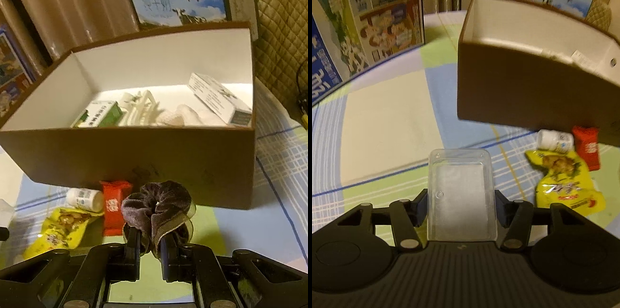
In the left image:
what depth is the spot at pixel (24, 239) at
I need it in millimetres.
311 mm, roughly.

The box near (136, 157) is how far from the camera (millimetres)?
About 240 mm.

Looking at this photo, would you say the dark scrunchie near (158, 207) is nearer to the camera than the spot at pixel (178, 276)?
no

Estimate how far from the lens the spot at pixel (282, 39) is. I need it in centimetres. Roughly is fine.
Roughly 60 cm.

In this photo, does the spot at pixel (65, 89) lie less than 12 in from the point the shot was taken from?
no

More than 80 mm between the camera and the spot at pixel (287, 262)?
yes

